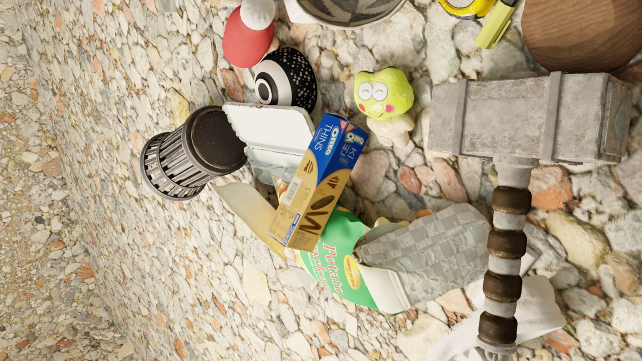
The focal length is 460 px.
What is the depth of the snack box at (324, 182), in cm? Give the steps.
Edge pixels: (348, 120), (285, 246)
True size parallel to the image plane ≈ 21.2 cm
Size in the image = √((348 − 285)² + (246 − 120)²) = 141 px
Depth = focal length × true size ÷ size in the image = 460 × 21.2 ÷ 141 = 69.2 cm
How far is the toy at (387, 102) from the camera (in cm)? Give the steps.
Edge pixels: (389, 66), (389, 147)
True size parallel to the image plane ≈ 11.0 cm
Size in the image = 147 − 66 = 81 px
Depth = focal length × true size ÷ size in the image = 460 × 11.0 ÷ 81 = 62.5 cm
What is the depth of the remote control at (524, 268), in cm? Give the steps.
Edge pixels: (471, 301), (537, 253)
True size parallel to the image plane ≈ 10.7 cm
Size in the image = √((537 − 471)² + (301 − 253)²) = 82 px
Depth = focal length × true size ÷ size in the image = 460 × 10.7 ÷ 82 = 60.0 cm
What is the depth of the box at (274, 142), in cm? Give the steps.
Edge pixels: (233, 129), (315, 129)
True size parallel to the image plane ≈ 14.2 cm
Size in the image = 315 − 233 = 82 px
Depth = focal length × true size ÷ size in the image = 460 × 14.2 ÷ 82 = 79.7 cm
